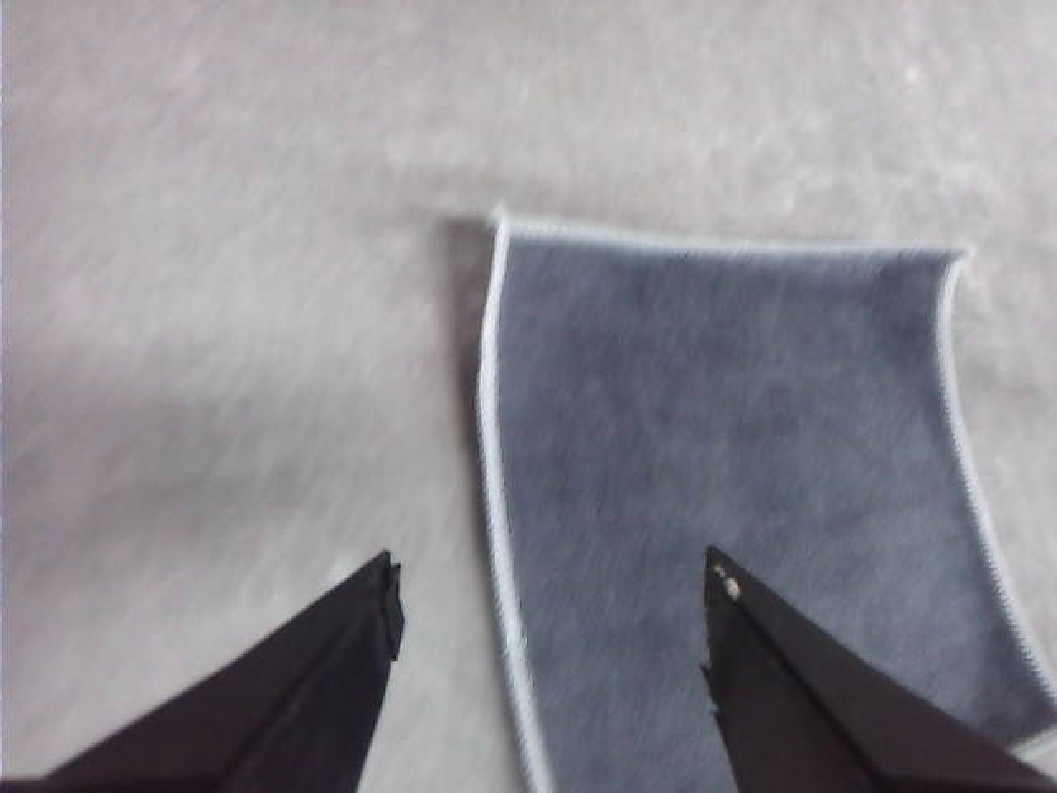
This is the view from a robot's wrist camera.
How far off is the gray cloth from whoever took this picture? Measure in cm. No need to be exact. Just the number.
28
